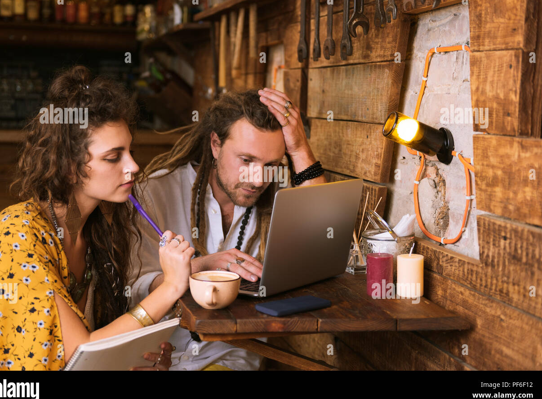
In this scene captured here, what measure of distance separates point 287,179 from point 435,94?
2.51ft

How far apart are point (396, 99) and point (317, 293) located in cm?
68

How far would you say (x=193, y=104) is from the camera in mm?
4531

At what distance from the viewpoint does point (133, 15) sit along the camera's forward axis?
4.85m

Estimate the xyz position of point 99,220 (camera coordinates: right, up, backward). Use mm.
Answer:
(-500, -62, -1732)

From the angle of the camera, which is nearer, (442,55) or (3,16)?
(442,55)

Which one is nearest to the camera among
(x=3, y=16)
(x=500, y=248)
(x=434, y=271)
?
(x=500, y=248)

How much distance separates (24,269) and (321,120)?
1.36 m

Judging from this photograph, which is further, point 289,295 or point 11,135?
point 11,135

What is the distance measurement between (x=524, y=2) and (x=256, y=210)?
45.7 inches

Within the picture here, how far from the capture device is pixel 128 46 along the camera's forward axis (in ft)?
16.0

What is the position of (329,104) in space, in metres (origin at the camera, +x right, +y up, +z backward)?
(0.22, 0.36, -2.27)

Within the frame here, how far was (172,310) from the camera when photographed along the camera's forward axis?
189 centimetres

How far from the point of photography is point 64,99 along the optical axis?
1.56m

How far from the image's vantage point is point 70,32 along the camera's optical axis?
4.72 m

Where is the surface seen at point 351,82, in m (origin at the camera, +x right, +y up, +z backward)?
(0.28, 0.41, -2.07)

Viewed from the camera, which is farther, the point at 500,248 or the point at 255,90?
the point at 255,90

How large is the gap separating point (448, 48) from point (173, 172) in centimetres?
103

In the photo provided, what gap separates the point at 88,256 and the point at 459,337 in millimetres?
1033

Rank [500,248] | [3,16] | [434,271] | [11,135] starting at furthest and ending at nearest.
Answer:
[3,16] → [11,135] → [434,271] → [500,248]

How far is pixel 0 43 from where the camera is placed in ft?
15.3

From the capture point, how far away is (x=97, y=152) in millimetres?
1509

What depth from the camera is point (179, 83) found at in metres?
4.54
